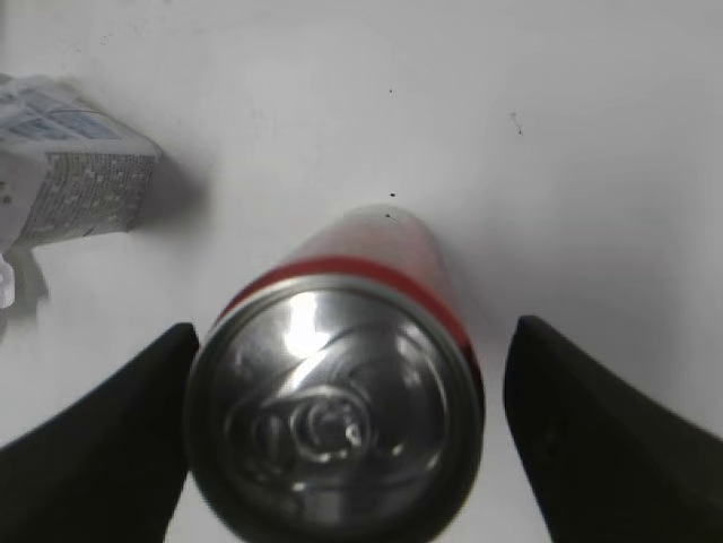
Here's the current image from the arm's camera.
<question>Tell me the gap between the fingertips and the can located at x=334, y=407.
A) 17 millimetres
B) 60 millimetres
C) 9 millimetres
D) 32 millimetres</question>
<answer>D</answer>
